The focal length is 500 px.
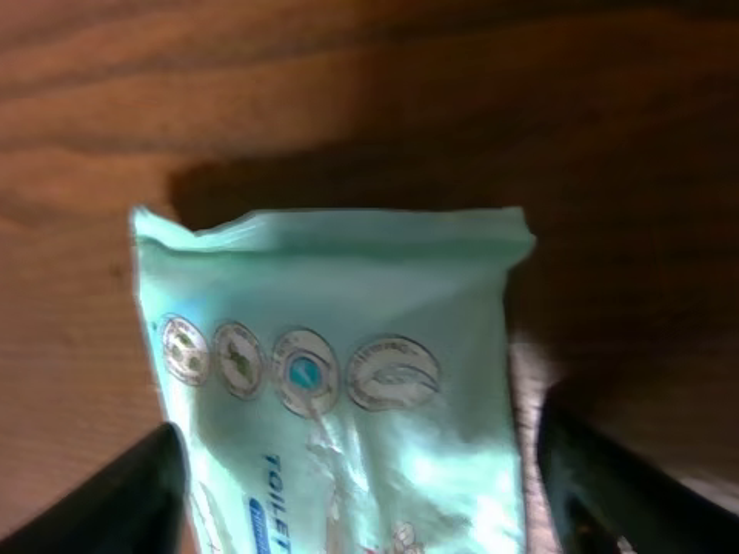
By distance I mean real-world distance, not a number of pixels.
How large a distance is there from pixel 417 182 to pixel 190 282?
49 mm

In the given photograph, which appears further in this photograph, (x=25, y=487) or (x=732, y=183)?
(x=25, y=487)

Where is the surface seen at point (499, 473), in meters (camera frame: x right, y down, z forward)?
(0.024, 0.036, 0.093)

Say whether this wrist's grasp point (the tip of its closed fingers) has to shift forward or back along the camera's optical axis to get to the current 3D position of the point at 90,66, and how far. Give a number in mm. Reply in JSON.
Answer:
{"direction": "forward", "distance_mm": 20}

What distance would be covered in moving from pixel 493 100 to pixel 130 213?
92mm

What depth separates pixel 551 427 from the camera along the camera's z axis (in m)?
0.085

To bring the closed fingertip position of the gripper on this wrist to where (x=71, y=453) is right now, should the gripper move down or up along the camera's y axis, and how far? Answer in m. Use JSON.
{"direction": "down", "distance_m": 0.027}

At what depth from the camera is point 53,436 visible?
0.561 feet

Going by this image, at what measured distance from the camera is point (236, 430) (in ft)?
0.324

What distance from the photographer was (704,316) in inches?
3.12

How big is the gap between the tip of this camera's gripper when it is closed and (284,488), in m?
0.016

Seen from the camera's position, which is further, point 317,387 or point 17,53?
point 17,53

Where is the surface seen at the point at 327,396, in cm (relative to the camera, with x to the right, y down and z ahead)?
(-0.8, 2.2, 9.1)

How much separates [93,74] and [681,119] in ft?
0.397

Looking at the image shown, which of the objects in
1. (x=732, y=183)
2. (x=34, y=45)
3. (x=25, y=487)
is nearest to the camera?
(x=732, y=183)

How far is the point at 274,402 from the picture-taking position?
0.095 meters

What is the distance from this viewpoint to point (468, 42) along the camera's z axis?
81 millimetres

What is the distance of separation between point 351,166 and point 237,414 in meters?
0.053

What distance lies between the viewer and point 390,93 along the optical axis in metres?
0.089

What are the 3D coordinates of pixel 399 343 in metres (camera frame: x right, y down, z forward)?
(0.005, 0.012, 0.087)

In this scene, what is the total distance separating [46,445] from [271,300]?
14.0 cm

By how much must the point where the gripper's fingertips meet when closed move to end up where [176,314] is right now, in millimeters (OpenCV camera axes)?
(-35, -27, 5)

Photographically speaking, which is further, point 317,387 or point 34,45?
point 34,45

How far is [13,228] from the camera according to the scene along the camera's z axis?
14.5 centimetres

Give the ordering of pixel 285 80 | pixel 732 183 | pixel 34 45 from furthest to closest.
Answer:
pixel 34 45 > pixel 285 80 > pixel 732 183

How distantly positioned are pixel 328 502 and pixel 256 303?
4.2cm

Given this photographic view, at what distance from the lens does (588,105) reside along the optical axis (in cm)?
7.7
